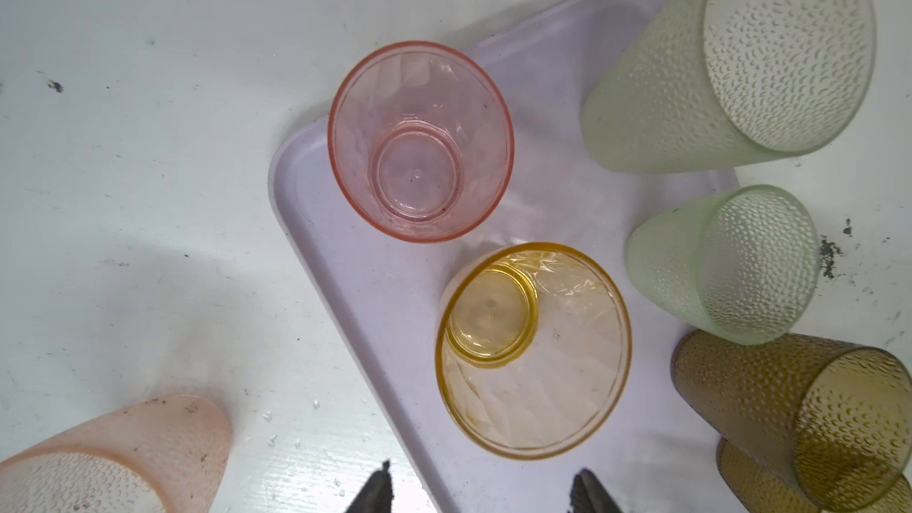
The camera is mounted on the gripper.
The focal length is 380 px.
> Which half of the picture (right or left) would you mask so that the frosted tumbler at (795, 32) disappears?
Right.
> Which way should the camera pan to push the frosted tumbler at (795, 32) further from the centre of the view, left or right?
Left.
